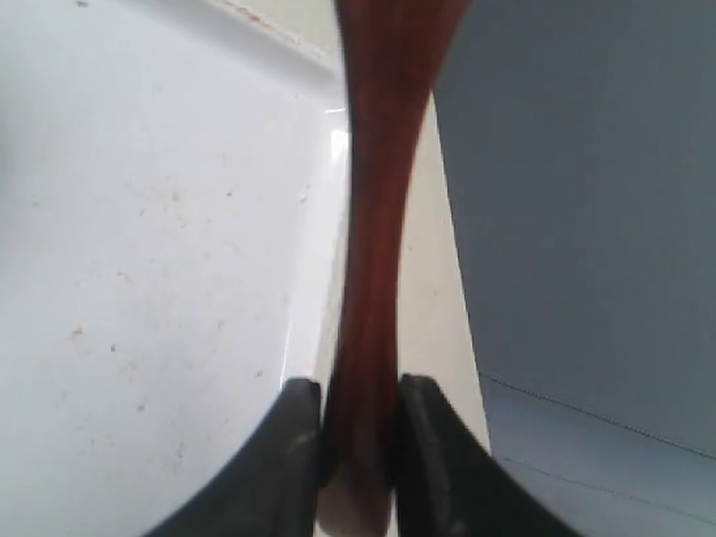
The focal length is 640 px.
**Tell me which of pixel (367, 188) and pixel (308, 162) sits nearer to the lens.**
pixel (367, 188)

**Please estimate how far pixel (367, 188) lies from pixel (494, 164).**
663mm

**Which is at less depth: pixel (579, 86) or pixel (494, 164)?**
pixel (579, 86)

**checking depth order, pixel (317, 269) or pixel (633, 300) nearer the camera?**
pixel (317, 269)

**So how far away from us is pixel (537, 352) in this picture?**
880mm

